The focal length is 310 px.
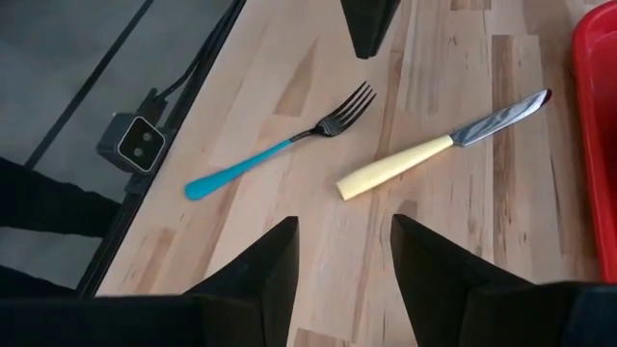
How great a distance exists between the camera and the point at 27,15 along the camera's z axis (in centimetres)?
249.5

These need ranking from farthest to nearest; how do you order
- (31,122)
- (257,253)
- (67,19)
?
(67,19) > (31,122) > (257,253)

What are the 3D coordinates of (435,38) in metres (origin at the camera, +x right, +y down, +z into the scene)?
(0.136, -0.154, 0.349)

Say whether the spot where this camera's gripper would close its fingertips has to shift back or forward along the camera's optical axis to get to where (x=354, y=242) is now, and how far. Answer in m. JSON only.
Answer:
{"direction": "forward", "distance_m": 0.145}

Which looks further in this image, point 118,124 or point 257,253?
point 118,124

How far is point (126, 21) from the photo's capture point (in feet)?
7.257

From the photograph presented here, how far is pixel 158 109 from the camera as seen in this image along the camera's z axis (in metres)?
0.331

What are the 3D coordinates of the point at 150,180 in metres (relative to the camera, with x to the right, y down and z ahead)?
(-0.165, 0.005, 0.316)

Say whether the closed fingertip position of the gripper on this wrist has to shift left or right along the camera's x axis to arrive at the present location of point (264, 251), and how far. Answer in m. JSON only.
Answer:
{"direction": "left", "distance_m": 0.023}

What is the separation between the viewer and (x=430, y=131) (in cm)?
29.2

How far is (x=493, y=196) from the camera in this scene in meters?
0.253

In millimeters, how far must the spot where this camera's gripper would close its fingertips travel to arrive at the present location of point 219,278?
55

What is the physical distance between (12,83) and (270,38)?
2.613 m

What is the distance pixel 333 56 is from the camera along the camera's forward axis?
363 mm

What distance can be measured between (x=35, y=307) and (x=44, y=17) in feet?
11.173

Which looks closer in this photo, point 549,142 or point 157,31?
point 549,142

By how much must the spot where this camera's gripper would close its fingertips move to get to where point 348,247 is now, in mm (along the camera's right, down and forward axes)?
(17, 39, 144)

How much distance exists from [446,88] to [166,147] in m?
0.297

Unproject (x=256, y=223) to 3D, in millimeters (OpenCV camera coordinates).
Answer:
(-50, 42, 277)

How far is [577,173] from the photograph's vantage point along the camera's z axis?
25.0 cm

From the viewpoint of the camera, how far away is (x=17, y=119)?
1877 millimetres

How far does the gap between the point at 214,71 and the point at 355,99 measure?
184 millimetres

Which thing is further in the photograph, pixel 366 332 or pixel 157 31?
pixel 157 31

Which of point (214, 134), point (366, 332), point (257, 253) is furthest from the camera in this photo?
point (214, 134)

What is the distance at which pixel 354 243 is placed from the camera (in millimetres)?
254

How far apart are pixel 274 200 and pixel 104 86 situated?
208.4 cm

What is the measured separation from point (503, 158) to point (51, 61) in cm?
280.8
